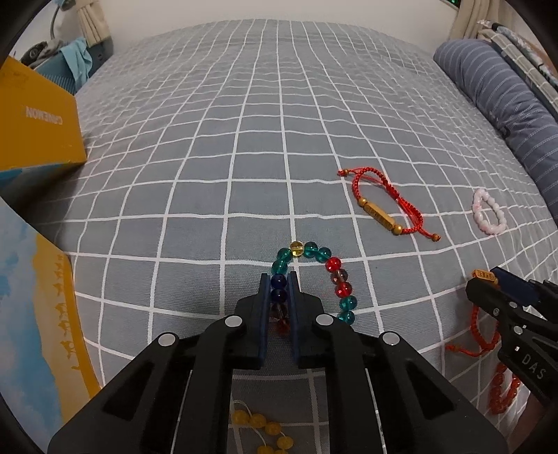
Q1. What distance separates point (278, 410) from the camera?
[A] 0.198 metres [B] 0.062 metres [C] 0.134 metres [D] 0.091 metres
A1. [D] 0.091 metres

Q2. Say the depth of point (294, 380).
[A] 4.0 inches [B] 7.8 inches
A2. [A] 4.0 inches

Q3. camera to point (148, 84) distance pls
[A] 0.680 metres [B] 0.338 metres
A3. [B] 0.338 metres

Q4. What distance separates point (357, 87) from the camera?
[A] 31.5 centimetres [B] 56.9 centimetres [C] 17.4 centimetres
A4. [A] 31.5 centimetres

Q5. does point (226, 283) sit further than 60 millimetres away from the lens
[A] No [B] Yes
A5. [B] Yes

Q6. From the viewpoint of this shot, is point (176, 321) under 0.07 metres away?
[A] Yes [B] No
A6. [B] No

